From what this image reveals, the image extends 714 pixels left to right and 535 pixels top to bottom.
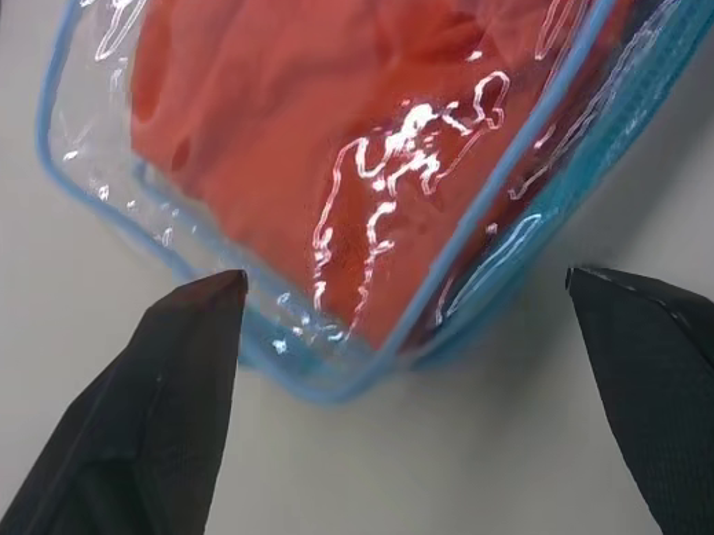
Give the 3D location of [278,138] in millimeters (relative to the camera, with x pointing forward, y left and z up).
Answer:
(155, 23, 37)

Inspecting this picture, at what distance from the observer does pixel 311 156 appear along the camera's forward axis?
0.146 m

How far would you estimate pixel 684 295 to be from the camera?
0.250 feet

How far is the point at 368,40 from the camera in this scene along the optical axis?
13.6 centimetres

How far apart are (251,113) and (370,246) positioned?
60 mm

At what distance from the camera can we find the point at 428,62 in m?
0.128

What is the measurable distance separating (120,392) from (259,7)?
130mm

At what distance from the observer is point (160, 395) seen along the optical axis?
62 millimetres

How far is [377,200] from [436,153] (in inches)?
0.71

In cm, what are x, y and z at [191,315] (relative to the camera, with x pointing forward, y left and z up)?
(7.5, 2.3, -0.7)

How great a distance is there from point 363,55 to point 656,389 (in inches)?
4.05

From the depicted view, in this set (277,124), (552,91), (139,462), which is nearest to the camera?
(139,462)

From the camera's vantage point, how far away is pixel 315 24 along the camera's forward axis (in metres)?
0.144

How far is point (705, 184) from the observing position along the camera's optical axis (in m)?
0.121

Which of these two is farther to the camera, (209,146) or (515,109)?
(209,146)

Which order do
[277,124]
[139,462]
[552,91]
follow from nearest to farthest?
[139,462] < [552,91] < [277,124]

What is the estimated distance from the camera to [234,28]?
0.160m

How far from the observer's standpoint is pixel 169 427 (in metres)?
0.064

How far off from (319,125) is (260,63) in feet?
0.095

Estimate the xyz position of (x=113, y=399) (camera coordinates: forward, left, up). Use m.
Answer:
(0.062, 0.028, -0.015)

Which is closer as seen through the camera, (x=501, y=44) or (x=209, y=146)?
(x=501, y=44)

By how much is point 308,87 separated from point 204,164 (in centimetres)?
4.5

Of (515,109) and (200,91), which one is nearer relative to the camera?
(515,109)
